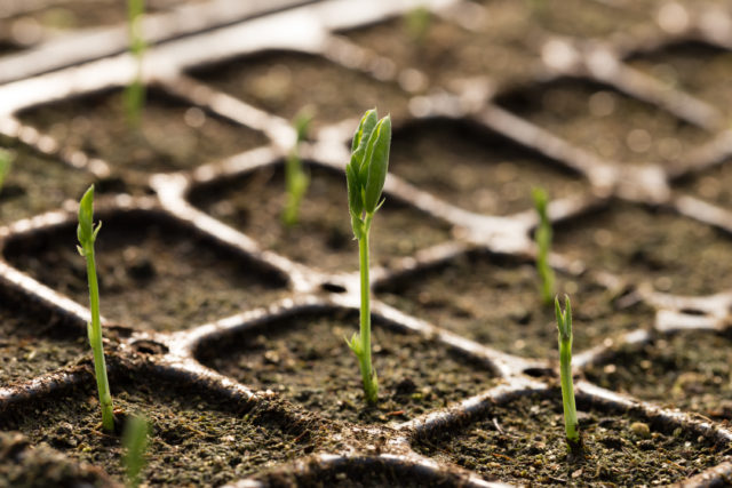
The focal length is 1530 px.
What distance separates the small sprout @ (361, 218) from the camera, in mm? 291
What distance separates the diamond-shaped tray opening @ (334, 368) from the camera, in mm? 308
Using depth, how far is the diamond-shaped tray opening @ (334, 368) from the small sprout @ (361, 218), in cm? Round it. 3
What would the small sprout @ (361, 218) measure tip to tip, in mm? 52
